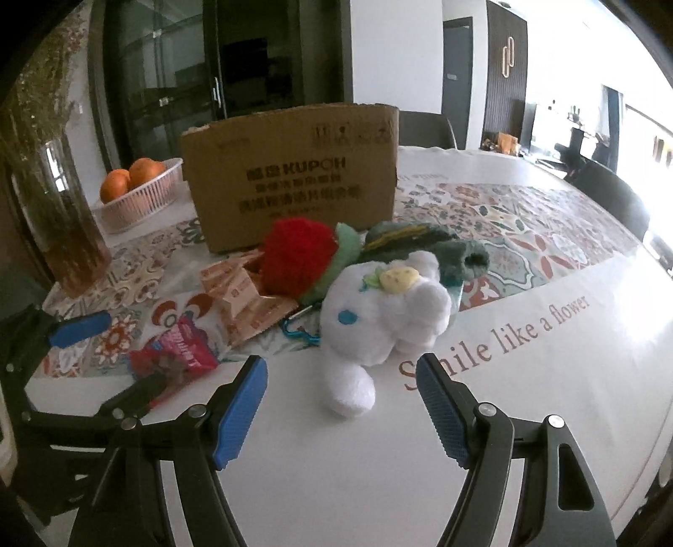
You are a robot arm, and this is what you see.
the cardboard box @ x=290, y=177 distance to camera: 0.252 meters
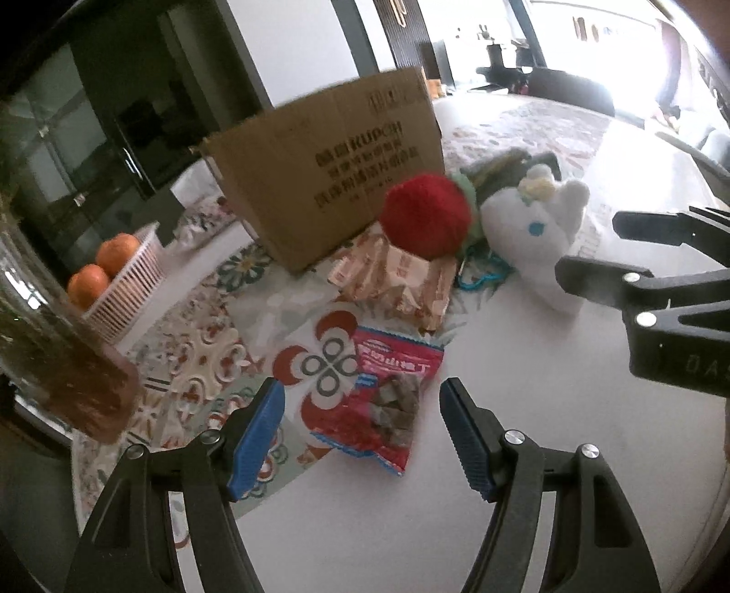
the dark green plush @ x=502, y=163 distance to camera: 0.209 meters
